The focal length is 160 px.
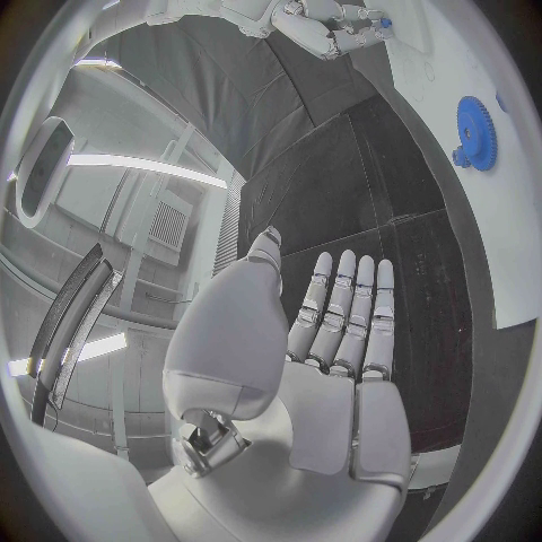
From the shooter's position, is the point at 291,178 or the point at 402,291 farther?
the point at 291,178

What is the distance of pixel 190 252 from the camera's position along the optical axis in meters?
2.13

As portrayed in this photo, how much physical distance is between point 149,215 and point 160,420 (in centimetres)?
224.1

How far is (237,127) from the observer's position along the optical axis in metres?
0.96

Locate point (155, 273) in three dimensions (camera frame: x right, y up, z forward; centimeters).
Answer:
(-159.3, -2.2, 172.1)

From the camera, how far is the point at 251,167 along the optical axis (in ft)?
4.11

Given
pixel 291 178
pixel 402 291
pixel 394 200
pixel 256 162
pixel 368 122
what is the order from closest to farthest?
pixel 402 291 → pixel 394 200 → pixel 368 122 → pixel 291 178 → pixel 256 162

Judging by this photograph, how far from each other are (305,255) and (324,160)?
472 millimetres

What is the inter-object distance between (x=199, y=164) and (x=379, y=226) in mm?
2769

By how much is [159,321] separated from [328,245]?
1587 mm

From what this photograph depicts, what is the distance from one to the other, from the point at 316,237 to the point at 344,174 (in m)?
0.31

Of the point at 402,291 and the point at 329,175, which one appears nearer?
the point at 402,291

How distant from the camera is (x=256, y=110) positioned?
2.804 ft

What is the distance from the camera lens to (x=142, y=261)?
61.54 inches

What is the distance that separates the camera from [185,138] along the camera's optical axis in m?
1.80

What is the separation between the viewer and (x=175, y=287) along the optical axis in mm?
1930

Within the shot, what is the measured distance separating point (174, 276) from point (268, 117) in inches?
76.77

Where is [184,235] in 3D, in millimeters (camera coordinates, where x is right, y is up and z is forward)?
(-1331, 435, 2065)

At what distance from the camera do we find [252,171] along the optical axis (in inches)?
50.40

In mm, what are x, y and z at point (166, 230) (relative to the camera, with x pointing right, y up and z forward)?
(-1376, 421, 1681)

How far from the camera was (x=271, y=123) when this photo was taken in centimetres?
92.8

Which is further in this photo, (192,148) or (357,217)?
(192,148)

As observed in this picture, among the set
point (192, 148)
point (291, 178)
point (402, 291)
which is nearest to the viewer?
point (402, 291)
